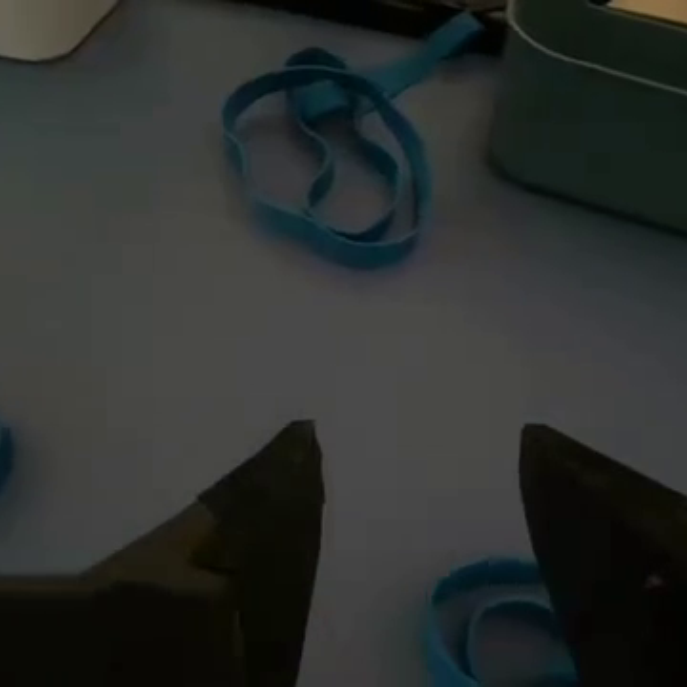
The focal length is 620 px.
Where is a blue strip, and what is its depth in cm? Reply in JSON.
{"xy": [331, 92], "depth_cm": 32.4}
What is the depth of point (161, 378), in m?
0.238
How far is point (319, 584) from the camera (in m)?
0.200
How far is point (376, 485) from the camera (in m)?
0.223
